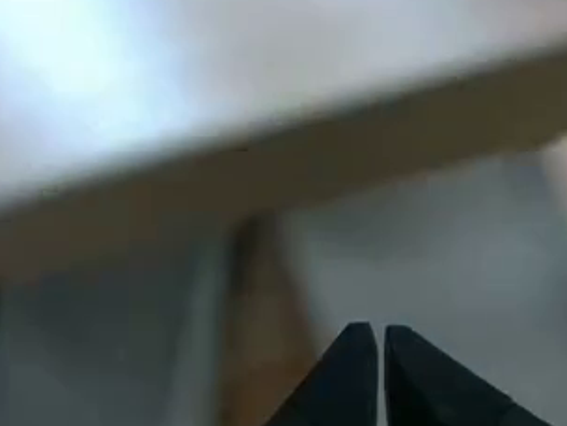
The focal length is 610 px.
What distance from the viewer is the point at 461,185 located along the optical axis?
23.3cm

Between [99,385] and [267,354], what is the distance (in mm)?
61

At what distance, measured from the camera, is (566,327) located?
18.4 cm

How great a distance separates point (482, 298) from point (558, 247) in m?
0.03

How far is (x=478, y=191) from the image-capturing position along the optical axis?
0.23 meters

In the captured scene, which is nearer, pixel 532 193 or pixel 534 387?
pixel 534 387

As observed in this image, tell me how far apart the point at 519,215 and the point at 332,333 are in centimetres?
8.1

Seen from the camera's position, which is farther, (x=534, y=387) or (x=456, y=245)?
(x=456, y=245)

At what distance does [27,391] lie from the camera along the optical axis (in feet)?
0.74

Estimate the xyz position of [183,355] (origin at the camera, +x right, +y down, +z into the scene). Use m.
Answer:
(-0.035, 0.050, 0.214)

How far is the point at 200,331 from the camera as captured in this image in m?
0.22

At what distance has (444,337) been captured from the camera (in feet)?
0.64

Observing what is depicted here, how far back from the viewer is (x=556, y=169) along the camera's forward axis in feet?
0.73

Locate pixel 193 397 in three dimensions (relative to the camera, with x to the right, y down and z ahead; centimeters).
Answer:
(-3.0, 6.2, 20.5)

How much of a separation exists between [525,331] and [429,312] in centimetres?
3.2

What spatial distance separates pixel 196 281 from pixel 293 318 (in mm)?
42

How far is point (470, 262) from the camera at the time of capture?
0.21 metres

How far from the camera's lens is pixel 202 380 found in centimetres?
20.8

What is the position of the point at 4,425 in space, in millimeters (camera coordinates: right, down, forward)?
(-100, 77, 224)

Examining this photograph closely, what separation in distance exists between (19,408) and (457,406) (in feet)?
0.65
